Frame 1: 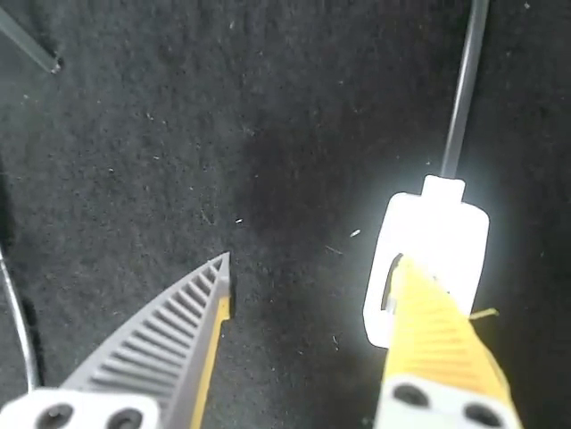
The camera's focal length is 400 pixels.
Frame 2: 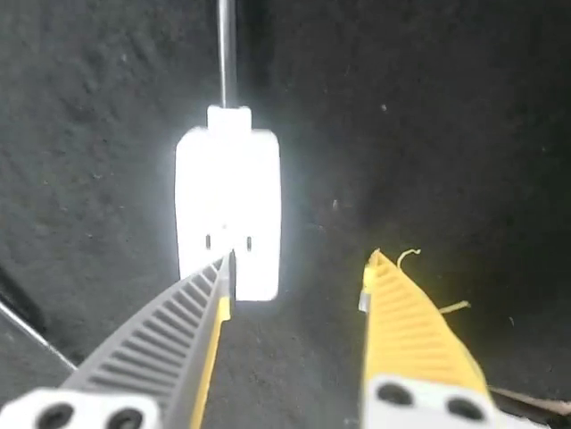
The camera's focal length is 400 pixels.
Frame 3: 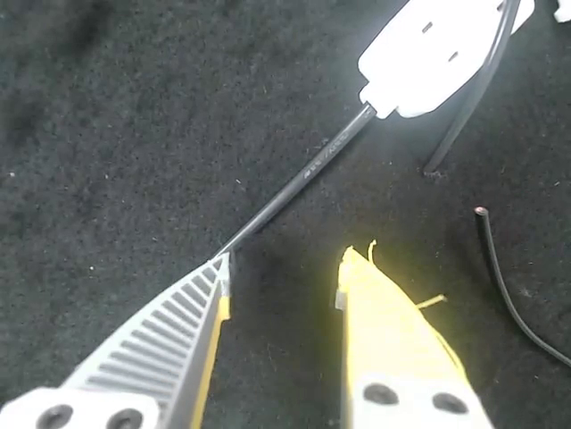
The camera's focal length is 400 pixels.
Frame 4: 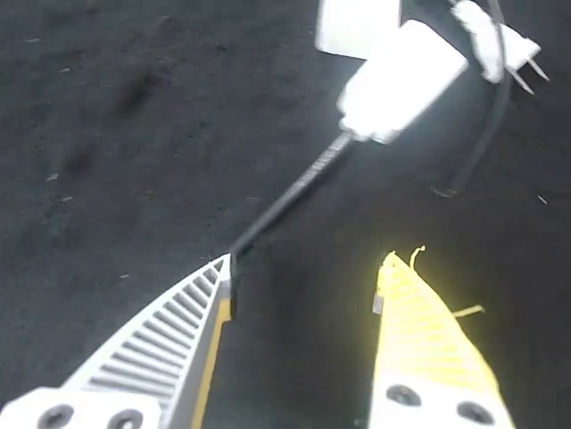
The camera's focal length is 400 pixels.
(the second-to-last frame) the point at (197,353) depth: 0.090 m
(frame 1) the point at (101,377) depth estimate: 0.081 m
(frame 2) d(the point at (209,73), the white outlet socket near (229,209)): 0.040 m
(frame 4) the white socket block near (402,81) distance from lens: 0.164 m
